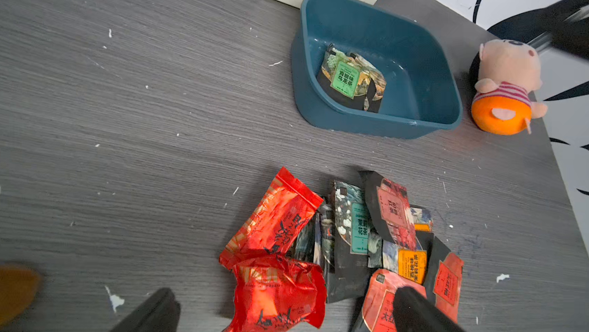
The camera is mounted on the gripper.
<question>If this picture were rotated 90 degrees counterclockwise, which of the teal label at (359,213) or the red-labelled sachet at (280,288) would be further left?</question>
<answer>the teal label</answer>
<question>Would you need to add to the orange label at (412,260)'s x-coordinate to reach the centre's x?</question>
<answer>no</answer>
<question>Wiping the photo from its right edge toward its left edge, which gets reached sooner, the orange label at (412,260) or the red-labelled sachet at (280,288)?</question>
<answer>the orange label</answer>
